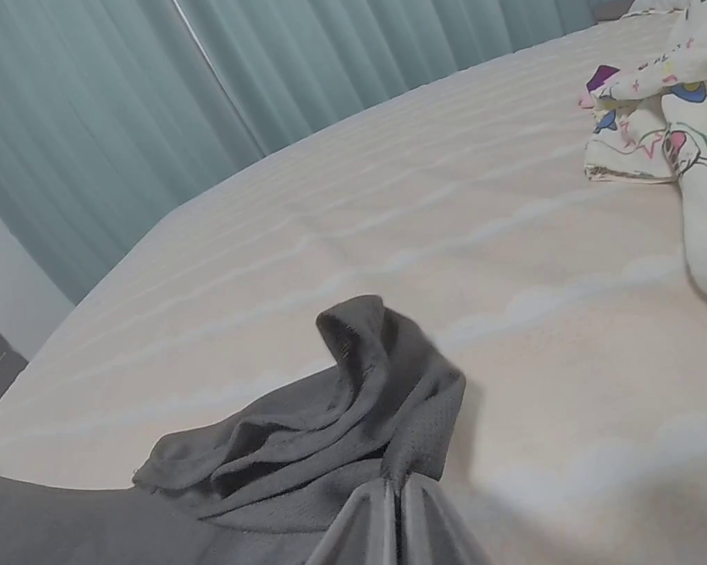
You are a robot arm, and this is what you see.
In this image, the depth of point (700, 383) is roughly 8.4 centimetres.
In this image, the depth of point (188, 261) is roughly 50.3 centimetres.
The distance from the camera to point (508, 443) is 10.7 centimetres.
